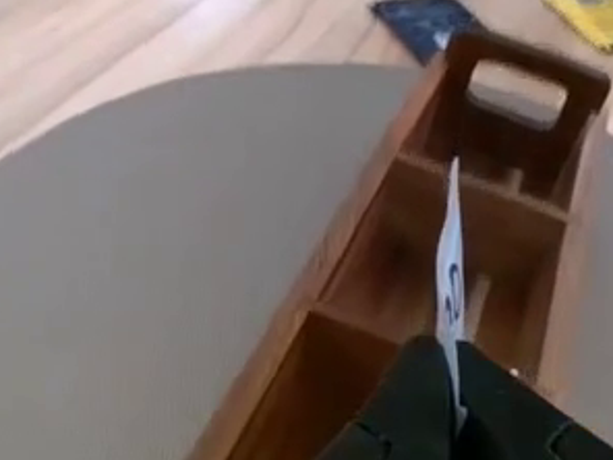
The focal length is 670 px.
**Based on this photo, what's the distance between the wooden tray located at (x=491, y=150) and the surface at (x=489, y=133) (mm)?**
8 mm.

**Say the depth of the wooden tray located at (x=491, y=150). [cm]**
30.3 cm.

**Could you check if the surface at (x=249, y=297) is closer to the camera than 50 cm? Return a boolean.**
True

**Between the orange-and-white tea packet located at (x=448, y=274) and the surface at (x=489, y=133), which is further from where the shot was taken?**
The surface at (x=489, y=133).

